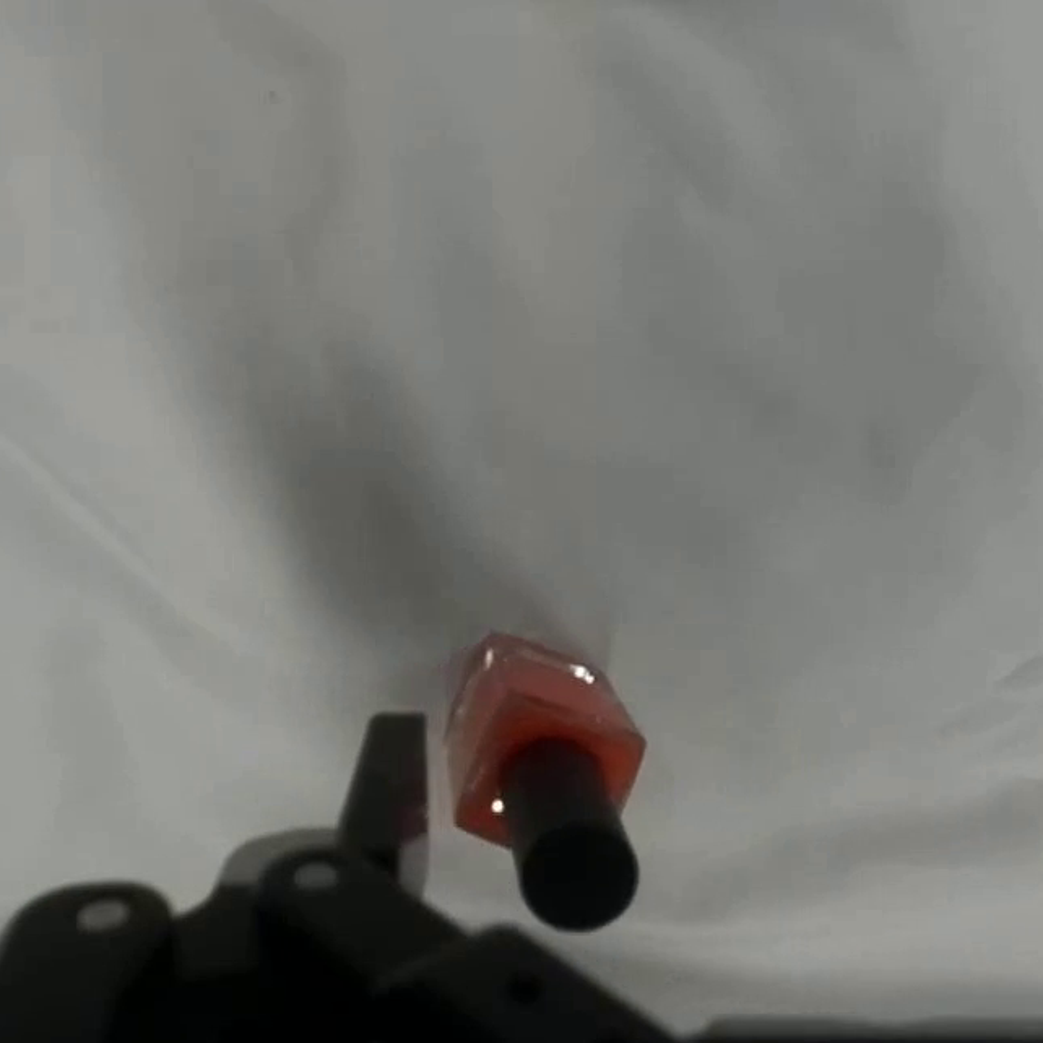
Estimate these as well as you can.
Hey, how wide's the black cap, in inches? Just the number.

0.6

Kindly provide the distance between the black cap at column 579, row 874 and the white cloth at column 117, row 359. Report lengths in inches. Just the number.

5.1

